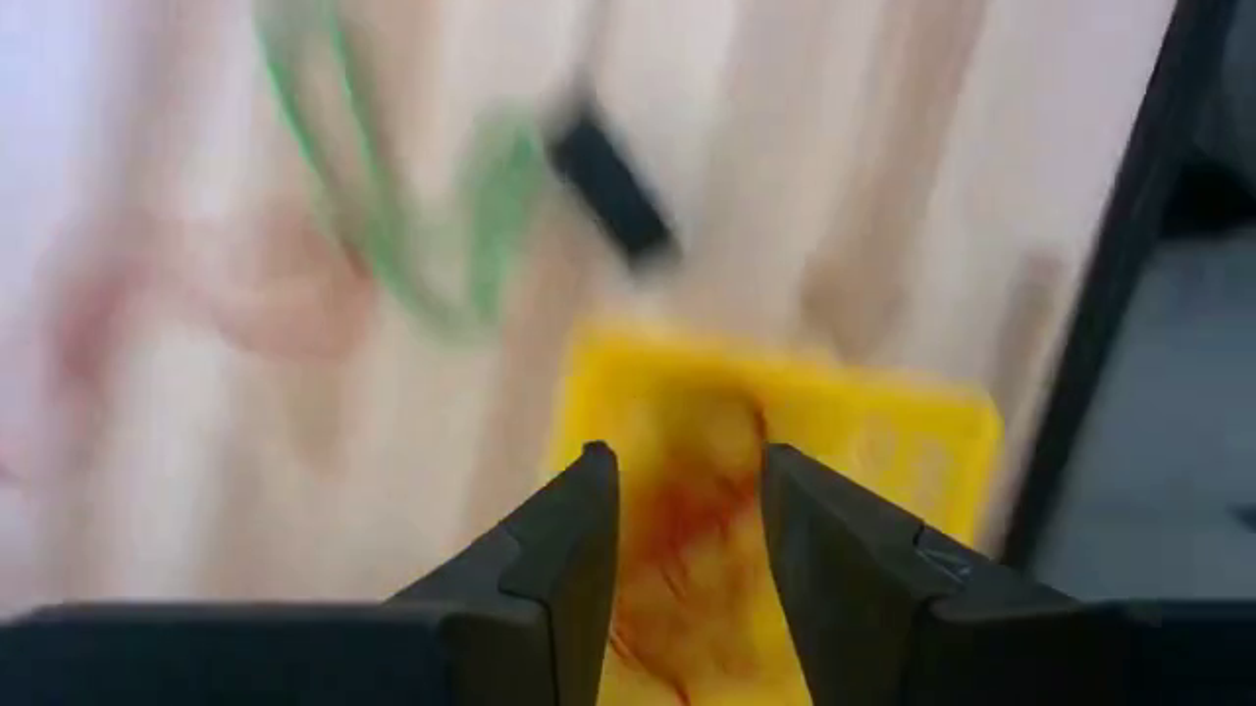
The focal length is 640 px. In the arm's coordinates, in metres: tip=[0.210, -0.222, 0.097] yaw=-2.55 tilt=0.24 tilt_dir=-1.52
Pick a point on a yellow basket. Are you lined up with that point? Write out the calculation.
Yellow basket: at (681, 401)
Where the gripper would land: (628, 373)
Offset right in the picture ≈ 0.019 m
Offset up in the picture ≈ -0.010 m
Picture right, in the arm's axes = (cos(yaw), sin(yaw)) = (cos(-2.55), sin(-2.55)) = (-0.830, -0.558)
Picture up, in the arm's axes = (-sin(yaw), cos(yaw)) = (0.558, -0.830)
Move = offset right × picture right + offset up × picture up = 0.019 × (-0.830, -0.558) + (-0.010) × (0.558, -0.830) = (-0.021, -0.002) m
Target = tip + move = (0.210, -0.222) + (-0.021, -0.002) = (0.189, -0.224) m
Length of the move = √((-0.021)² + (-0.002)²) = 0.021 m
Lined up (within 0.02 m)? 0.021 ≥ 0.02, so no
